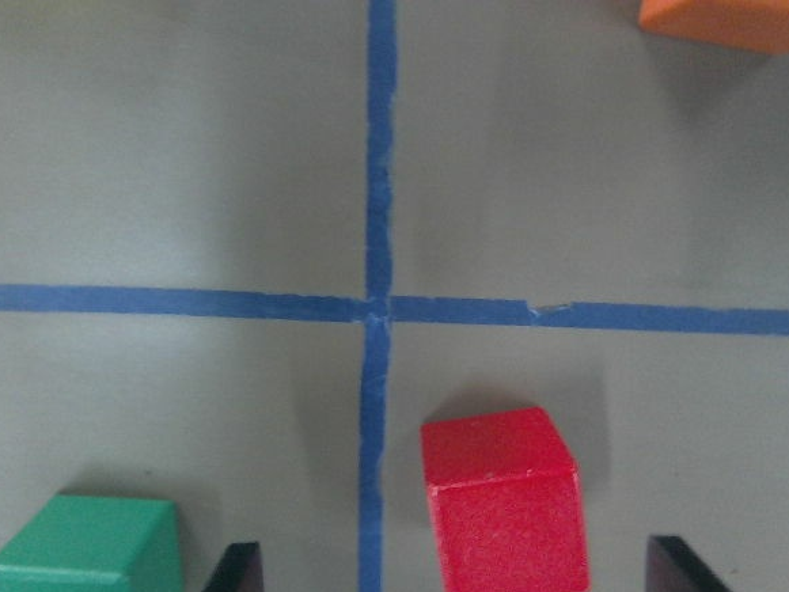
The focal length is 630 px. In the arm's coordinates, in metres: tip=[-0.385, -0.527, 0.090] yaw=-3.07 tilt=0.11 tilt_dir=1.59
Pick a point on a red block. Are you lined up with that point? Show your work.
Red block: at (500, 471)
Spot straight below the gripper: (438, 462)
Offset right in the image ≈ 0.020 m
Offset up in the image ≈ -0.001 m
Image right, in the arm's axes = (cos(yaw), sin(yaw)) = (cos(-3.07), sin(-3.07)) = (-0.997, -0.072)
Image up, in the arm's axes = (-sin(yaw), cos(yaw)) = (0.072, -0.997)
Move = offset right × image right + offset up × image up = 0.020 × (-0.997, -0.072) + (-0.001) × (0.072, -0.997) = (-0.020, 0.000) m
Target = tip + move = (-0.385, -0.527) + (-0.020, 0.000) = (-0.405, -0.527) m
Distance to move = √((-0.020)² + 0.000²) = 0.02000 m
Lined up (within 0.02 m)? 0.02000 ≥ 0.02, so no
